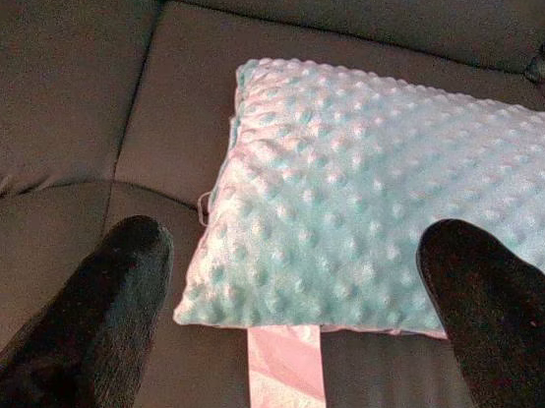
Operator: Please determine how far apart point (544,390) and point (283,145) are. I need it in millimeters. Tell me briefly.
Robot: Straight line: 225 millimeters.
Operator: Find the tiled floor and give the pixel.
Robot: This image doesn't seem to have a tiled floor in it.
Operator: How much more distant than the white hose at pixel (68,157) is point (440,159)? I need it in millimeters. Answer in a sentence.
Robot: I don't see any white hose in this image.
